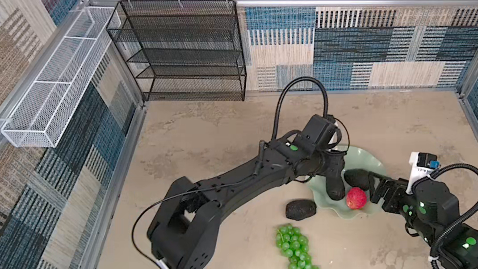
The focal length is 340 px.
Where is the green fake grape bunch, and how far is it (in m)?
(292, 242), 0.839 m
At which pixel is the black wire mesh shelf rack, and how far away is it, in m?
(175, 49), 1.123 m
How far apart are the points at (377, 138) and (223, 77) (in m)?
0.58
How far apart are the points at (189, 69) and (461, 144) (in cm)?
94.6
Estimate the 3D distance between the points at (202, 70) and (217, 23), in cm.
21.8
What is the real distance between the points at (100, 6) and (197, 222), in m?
0.78
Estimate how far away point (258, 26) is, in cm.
106.5
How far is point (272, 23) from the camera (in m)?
1.06
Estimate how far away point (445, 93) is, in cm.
125.4
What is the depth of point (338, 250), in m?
0.87
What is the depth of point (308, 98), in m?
1.24
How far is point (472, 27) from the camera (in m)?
1.08
